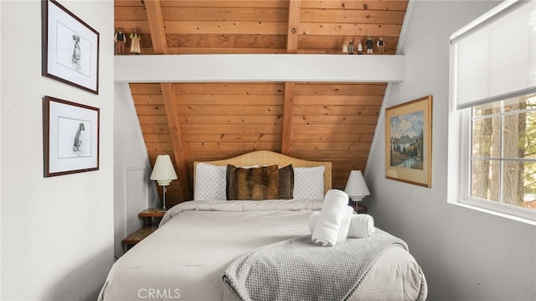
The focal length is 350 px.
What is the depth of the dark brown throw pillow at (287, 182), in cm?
374.0
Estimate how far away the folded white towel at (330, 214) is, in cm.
208.6
